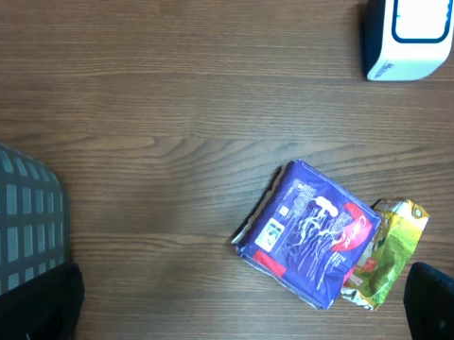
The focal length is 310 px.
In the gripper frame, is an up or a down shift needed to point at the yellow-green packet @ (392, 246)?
Down.
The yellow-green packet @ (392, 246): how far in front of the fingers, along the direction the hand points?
21 centimetres.
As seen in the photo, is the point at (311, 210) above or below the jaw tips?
Above.
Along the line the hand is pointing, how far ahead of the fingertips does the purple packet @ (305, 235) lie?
20 centimetres.
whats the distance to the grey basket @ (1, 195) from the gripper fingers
23 centimetres.
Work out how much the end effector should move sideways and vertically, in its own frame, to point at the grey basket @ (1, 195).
18 centimetres left and 5 centimetres down.
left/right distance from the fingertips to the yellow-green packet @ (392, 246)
18 centimetres right.
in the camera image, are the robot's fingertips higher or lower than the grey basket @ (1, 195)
Lower.
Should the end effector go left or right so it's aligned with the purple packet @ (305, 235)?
Right.
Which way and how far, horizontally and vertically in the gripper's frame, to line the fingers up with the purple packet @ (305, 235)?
7 centimetres right and 14 centimetres down.
